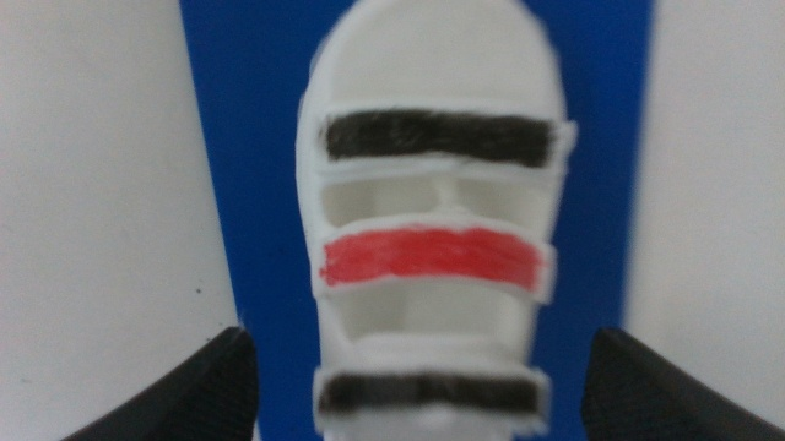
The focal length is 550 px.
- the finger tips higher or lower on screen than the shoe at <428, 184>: lower
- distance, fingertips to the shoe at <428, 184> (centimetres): 4
